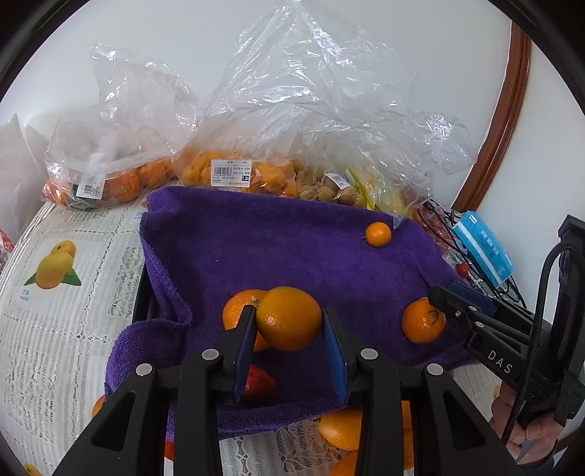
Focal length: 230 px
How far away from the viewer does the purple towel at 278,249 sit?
roughly 23.0 cm
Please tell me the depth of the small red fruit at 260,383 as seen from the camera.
roughly 11.4 cm
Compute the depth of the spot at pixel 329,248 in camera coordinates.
roughly 25.3 cm
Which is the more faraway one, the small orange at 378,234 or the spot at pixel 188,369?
the small orange at 378,234
